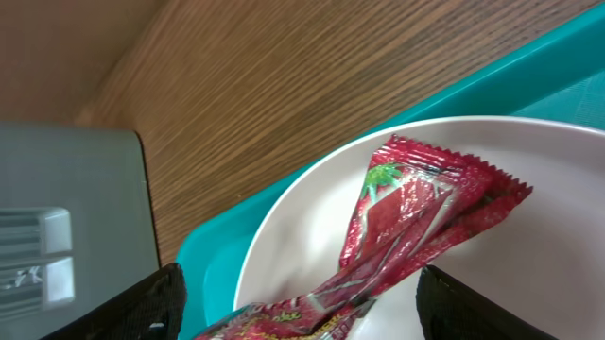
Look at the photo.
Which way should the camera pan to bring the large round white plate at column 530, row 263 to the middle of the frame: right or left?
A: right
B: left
A
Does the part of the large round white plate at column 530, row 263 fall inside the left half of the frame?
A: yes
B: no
B
